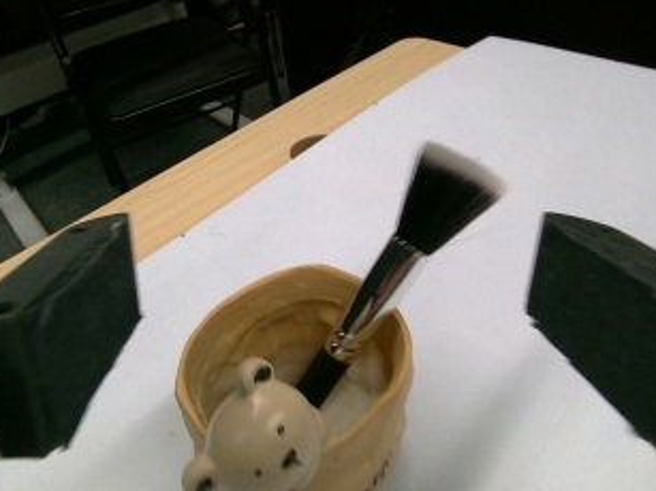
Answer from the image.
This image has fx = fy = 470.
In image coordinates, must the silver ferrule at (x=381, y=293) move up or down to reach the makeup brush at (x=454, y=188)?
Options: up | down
up
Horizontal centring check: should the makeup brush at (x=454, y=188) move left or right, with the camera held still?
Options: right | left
left
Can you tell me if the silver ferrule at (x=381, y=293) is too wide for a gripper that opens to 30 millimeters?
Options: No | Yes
No
